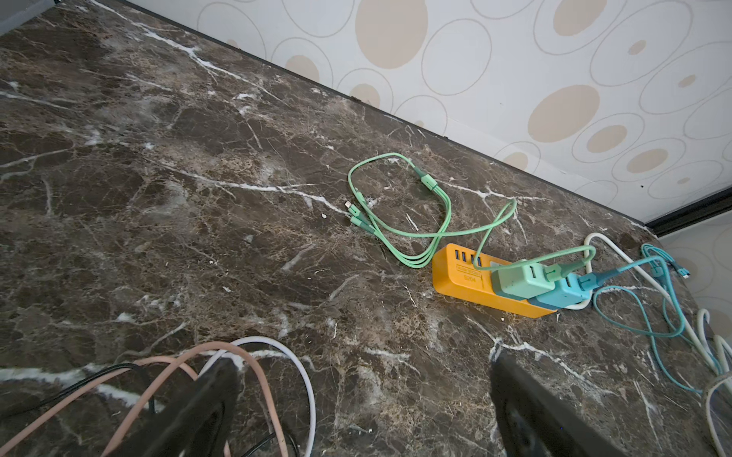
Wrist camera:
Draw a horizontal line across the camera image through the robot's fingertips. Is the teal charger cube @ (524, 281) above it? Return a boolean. True.
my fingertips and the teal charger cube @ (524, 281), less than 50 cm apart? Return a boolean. True
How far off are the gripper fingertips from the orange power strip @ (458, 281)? 8.5 in.
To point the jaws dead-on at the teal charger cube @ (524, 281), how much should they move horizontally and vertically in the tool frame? 6.6 in right, 2.9 in down.
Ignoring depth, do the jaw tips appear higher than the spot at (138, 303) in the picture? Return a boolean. False.
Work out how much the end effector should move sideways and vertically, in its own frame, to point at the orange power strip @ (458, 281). 4.3 in right, 3.5 in down.
